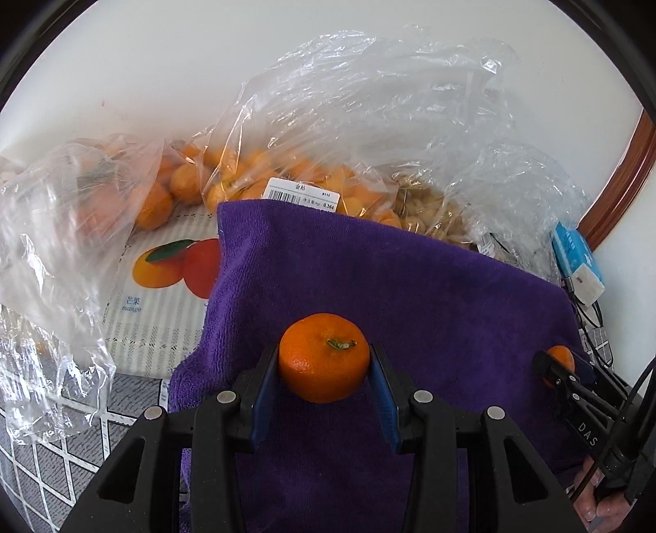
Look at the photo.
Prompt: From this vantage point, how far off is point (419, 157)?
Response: Maybe 208 millimetres.

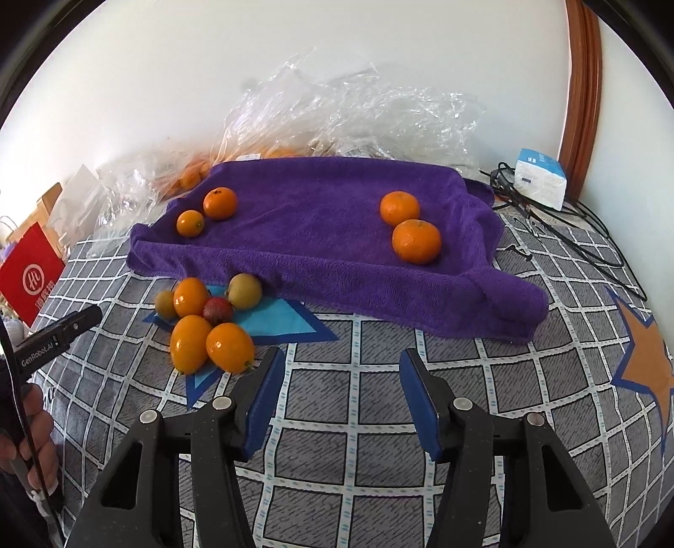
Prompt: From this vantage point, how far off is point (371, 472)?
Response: Maybe 109 millimetres.

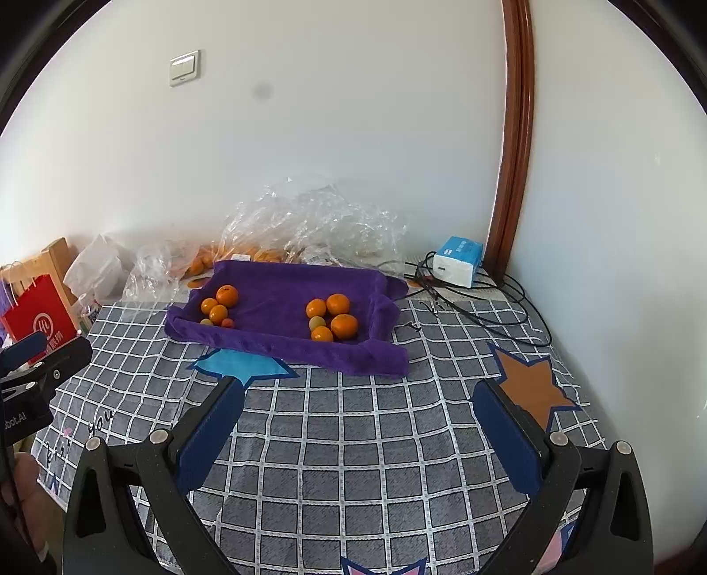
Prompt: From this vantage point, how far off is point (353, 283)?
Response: Maybe 515 millimetres.

